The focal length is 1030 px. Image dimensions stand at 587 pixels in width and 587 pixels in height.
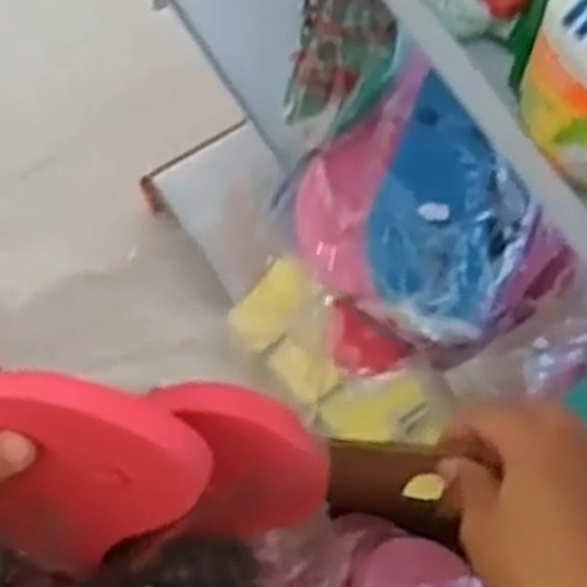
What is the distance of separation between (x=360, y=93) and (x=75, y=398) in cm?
49.3

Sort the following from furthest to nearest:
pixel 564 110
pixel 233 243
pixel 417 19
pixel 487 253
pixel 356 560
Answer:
1. pixel 233 243
2. pixel 487 253
3. pixel 356 560
4. pixel 417 19
5. pixel 564 110

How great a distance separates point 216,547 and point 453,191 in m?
0.364

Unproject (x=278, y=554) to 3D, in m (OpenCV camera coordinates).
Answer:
(-0.008, 0.143, 0.573)

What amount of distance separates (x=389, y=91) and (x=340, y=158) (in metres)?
0.075

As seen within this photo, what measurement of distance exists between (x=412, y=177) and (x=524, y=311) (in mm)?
142

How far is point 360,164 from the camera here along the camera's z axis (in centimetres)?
83.1

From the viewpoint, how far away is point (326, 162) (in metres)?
0.838

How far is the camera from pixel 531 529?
421 millimetres

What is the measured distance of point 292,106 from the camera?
0.865 metres

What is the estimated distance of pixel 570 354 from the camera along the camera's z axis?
2.356ft

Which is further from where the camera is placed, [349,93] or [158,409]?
[349,93]

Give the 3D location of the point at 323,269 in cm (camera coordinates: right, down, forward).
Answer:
(2.4, -2.0, 83.8)

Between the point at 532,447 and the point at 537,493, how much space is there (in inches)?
0.95

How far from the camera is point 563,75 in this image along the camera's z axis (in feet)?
1.492

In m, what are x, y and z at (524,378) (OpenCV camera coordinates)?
(0.159, 0.058, 0.717)

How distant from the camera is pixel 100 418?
40.7 cm

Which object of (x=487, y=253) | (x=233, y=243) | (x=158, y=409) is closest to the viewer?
(x=158, y=409)

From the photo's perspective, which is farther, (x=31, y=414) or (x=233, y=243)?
(x=233, y=243)

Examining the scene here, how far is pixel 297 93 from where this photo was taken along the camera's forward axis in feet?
2.839

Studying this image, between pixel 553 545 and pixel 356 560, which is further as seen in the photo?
pixel 356 560

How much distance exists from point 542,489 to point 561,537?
2.1 centimetres

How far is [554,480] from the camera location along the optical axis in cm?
42.6
